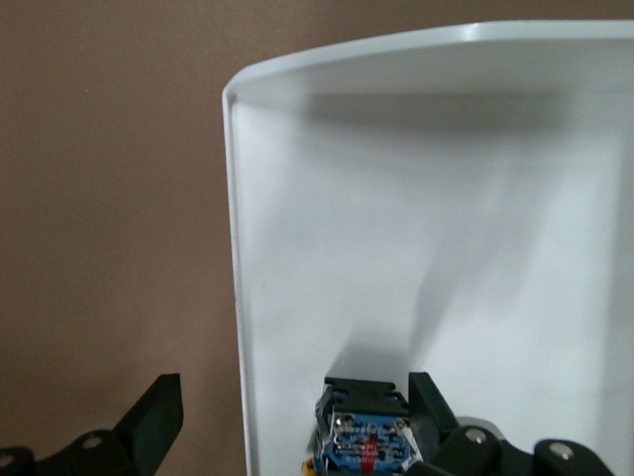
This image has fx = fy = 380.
* **lateral correction for the white drawer tray located at (447, 198):** right
* **fingertips to the white drawer tray located at (447, 198) along approach axis:** 11 millimetres
